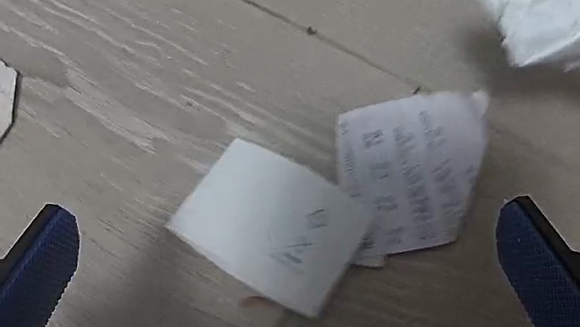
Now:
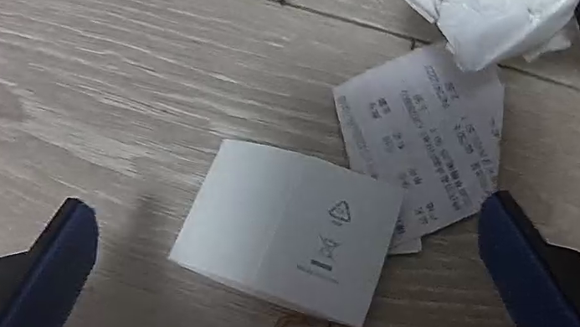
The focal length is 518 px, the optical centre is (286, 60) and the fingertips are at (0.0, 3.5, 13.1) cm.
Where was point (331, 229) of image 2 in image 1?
[307, 230]
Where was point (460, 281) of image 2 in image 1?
[408, 300]
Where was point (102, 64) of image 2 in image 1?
[143, 54]
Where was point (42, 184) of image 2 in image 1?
[69, 144]
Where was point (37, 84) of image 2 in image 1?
[83, 58]
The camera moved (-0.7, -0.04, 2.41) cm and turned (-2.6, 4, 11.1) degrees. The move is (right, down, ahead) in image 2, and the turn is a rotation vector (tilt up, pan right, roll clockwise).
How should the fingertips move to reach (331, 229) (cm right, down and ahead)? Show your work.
Match in image 1: (307, 230)
Lens distortion: small
Without the rotation = (307, 230) rotated by (2.6, -4, -11.1) degrees = (301, 200)
Disparity in x = 301 - 331 = -30 px
Pixels from centre = 301 - 286 = 15 px
Depth = (focal length * move right - pixels from centre * move ahead) / disparity = (518 * (-0.7) - 15 * 2.41) / (-30) = (-362.6 - 36.15) / (-30) = -398.75 / (-30) = 13.3 cm
Right of the camera ≈ 1.2 cm
Down from the camera ≈ 4.5 cm
Offset = (right, down, depth) - fingertips = (1.2, 4.5, 13.3) - (0.0, 3.5, 13.1) = (1.2, 1.0, 0.2) cm
Would the fingertips close on that exact spot? maybe
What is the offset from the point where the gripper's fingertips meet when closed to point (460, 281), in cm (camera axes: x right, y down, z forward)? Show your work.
Match in image 1: (408, 300)
Lens distortion: noticeable, but triangulation still works here
Without the rotation = (408, 300) rotated by (2.6, -4, -11.1) degrees = (409, 245)
Disparity in x = 409 - 460 = -51 px
Pixels from centre = 409 - 286 = 123 px
Depth = (focal length * move right - pixels from centre * move ahead) / disparity = (518 * (-0.7) - 123 * 2.41) / (-51) = (-362.6 - 296.43) / (-51) = -659.03 / (-51) = 12.9 cm
Right of the camera ≈ 4.9 cm
Down from the camera ≈ 6.2 cm
Offset = (right, down, depth) - fingertips = (4.9, 6.2, 12.9) - (0.0, 3.5, 13.1) = (4.9, 2.7, -0.2) cm
Would the fingertips close on that exact spot? no
